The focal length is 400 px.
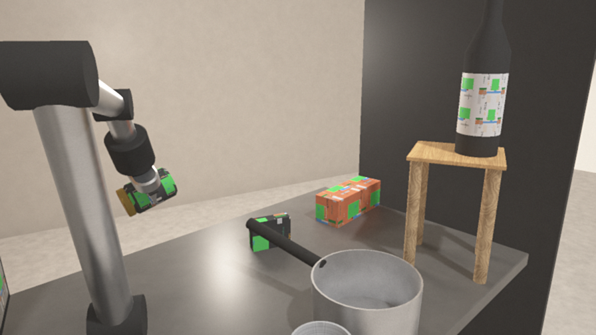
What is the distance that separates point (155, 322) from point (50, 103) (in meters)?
0.475

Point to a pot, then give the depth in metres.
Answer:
(358, 287), 0.718 metres

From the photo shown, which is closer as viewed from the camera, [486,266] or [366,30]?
[486,266]

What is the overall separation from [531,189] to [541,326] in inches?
14.72

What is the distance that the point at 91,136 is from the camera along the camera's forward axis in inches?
13.45

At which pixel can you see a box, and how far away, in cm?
(346, 201), 100.6 cm

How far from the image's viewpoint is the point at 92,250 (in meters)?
0.386

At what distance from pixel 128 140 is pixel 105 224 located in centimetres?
35.9

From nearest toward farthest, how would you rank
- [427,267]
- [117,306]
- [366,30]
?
[117,306], [427,267], [366,30]

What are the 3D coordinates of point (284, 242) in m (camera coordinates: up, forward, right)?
(-0.131, 0.706, -0.024)

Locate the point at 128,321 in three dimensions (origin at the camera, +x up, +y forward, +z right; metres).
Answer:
(-0.172, 0.449, -0.190)

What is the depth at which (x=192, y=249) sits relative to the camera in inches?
35.56

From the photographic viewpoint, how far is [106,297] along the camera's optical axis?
42.1cm

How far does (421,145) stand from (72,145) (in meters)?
0.671

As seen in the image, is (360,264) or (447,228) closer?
(360,264)

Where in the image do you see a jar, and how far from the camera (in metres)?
(143, 200), 0.806 metres

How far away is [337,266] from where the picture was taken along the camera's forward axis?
0.697m

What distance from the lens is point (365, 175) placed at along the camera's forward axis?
1.401 m

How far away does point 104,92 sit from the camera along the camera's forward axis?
44.6 centimetres

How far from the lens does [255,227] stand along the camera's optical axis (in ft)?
2.433
